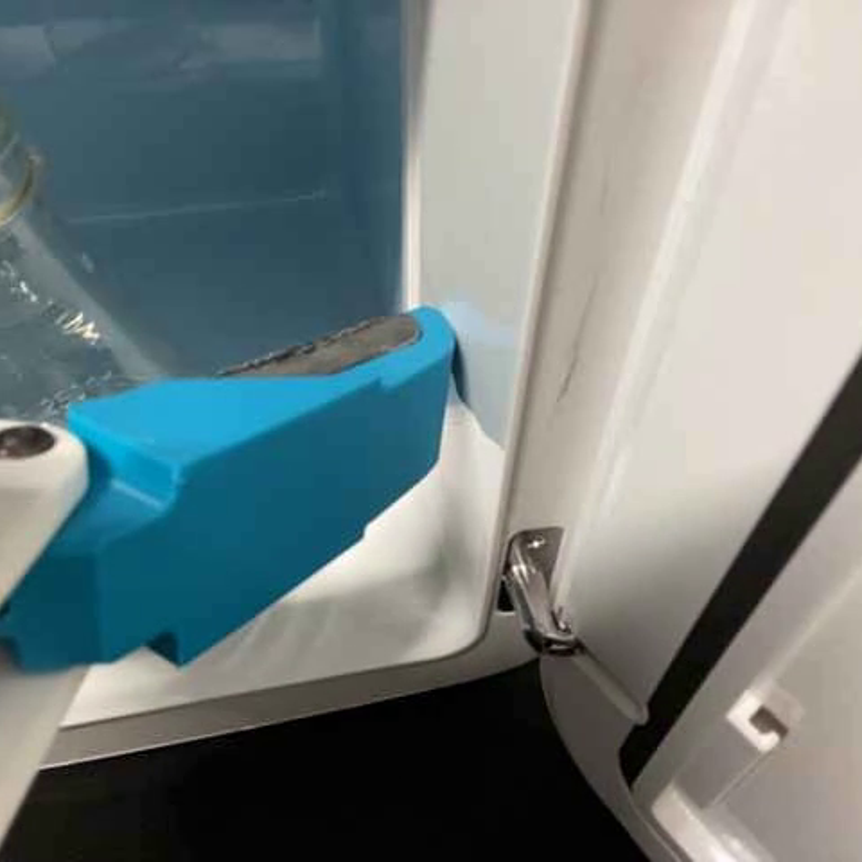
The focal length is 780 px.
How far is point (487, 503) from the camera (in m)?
0.16
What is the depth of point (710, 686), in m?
0.13
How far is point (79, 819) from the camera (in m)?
0.20
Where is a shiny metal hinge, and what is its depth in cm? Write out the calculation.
Location: (532, 552)
Opposite edges: (527, 530), (549, 654)
Apparent size = √((549 - 527)² + (654 - 530)²) = 126 px
Physical size ≈ 2.6 cm
Distance from the camera = focal length × physical size / apparent size = 780 × 2.6 / 126 = 16.1 cm
